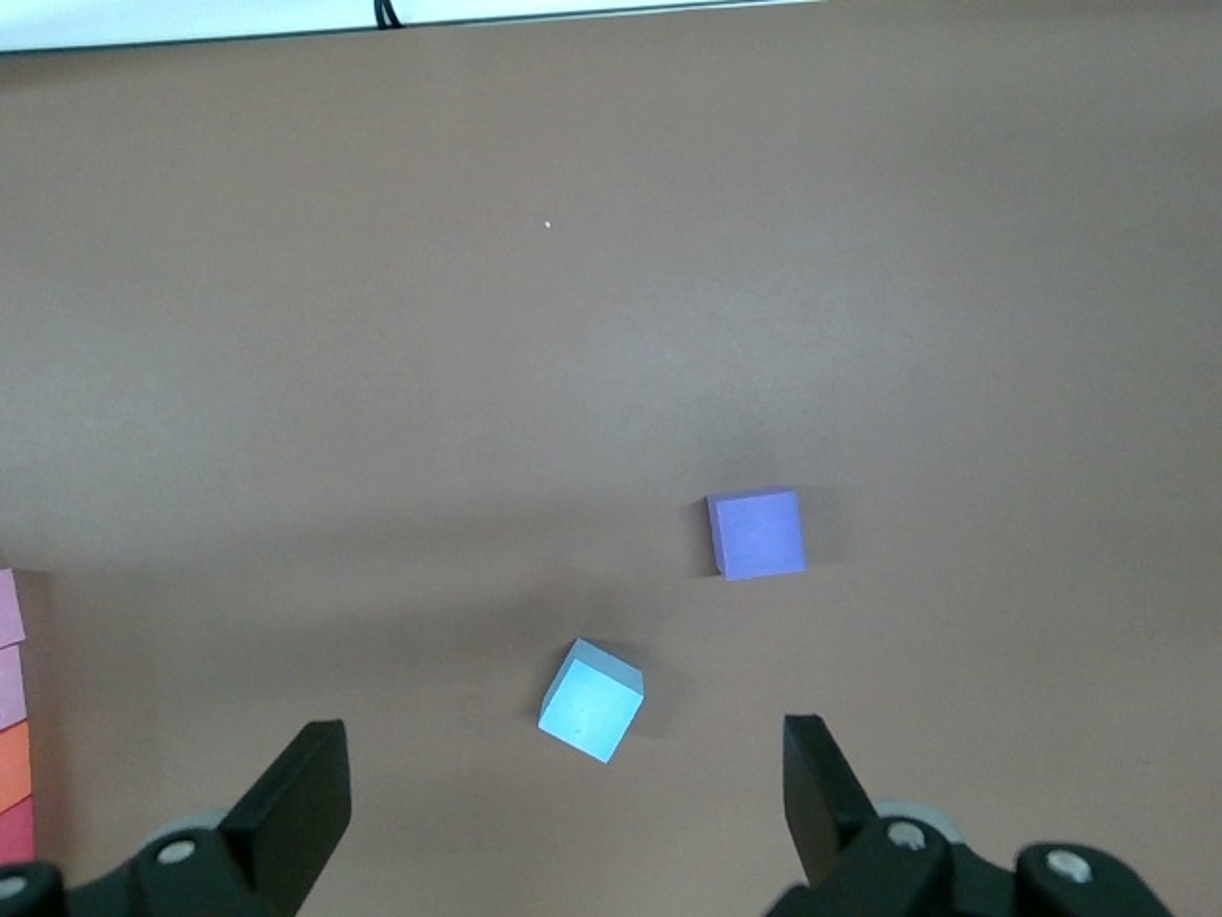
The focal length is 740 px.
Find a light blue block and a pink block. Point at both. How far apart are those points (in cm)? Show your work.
Light blue block: at (596, 696), depth ≈ 55.2 cm
Pink block: at (10, 612), depth ≈ 60.1 cm
Difference across the image ≈ 48.5 cm
Depth difference = 60.1 - 55.2 = 4.9 cm
Straight-line distance = sqrt(difference across the image^2 + depth difference^2) = sqrt(48.5^2 + 4.9^2) = 48.7 cm
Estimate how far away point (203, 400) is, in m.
0.60
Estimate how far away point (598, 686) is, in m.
0.55
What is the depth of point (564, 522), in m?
0.60
